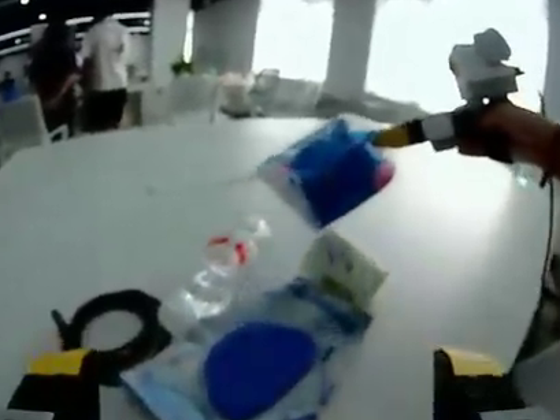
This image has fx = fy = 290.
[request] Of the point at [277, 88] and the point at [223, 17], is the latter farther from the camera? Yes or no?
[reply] Yes.
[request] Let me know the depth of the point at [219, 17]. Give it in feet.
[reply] 15
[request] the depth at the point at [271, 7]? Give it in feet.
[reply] 12
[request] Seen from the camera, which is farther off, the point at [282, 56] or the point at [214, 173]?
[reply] point at [282, 56]
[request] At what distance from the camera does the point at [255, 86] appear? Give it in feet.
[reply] 10
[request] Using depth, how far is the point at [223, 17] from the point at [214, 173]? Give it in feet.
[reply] 18
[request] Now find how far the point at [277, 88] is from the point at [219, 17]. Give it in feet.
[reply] 11
